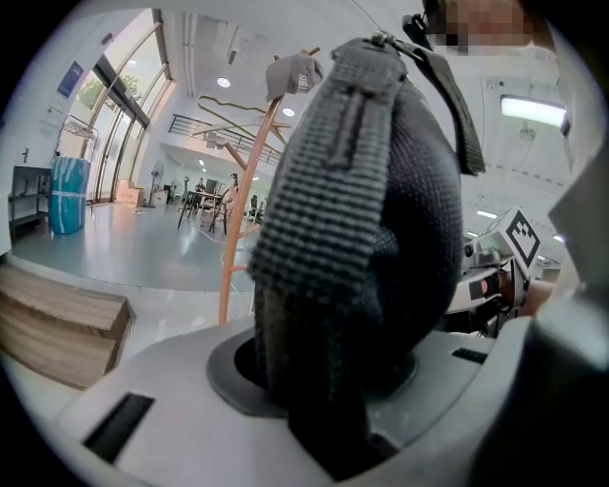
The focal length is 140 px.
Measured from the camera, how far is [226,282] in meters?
0.447

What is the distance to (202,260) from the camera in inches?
59.81

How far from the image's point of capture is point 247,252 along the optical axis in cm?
226.6

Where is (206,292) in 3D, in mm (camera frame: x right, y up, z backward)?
(-830, -420, -1002)

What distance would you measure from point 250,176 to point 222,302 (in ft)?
1.481

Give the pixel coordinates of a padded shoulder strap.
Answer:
[351, 237]

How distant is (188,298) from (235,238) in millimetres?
1006

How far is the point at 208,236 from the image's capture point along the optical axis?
7.962ft

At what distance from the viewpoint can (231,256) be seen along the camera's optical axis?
434mm

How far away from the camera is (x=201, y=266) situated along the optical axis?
1368 mm

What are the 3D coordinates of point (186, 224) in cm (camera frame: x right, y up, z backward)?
(-274.3, 38.3, -268.2)

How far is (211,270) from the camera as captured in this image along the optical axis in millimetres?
1364

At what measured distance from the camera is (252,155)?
385 millimetres

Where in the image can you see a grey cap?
(290, 71)
